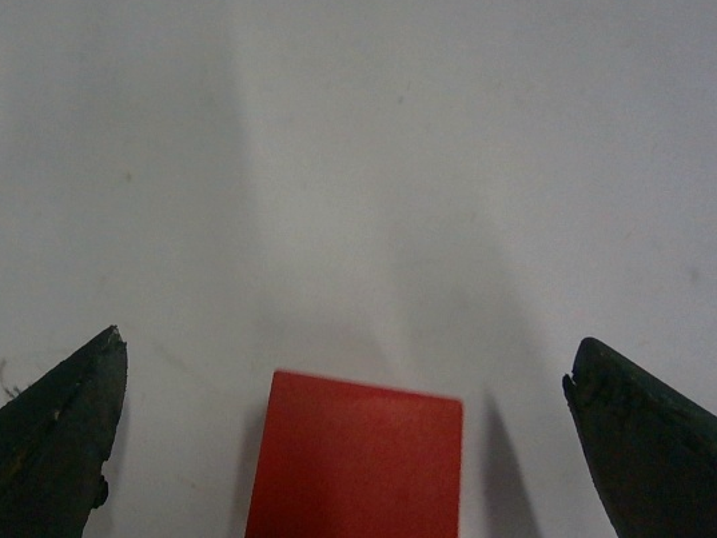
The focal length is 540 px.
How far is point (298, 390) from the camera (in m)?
0.088
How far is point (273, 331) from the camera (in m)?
0.127
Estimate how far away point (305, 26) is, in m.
0.171
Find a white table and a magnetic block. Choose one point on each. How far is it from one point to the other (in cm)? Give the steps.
White table: at (290, 98), depth ≈ 15.8 cm
Magnetic block: at (353, 458), depth ≈ 8.4 cm
Gap across the image ≈ 7.6 cm
Depth gap = 15.8 - 8.4 = 7.4 cm
Distance = √(gap across the image² + depth gap²) = √(7.6² + 7.4²) = 10.6 cm
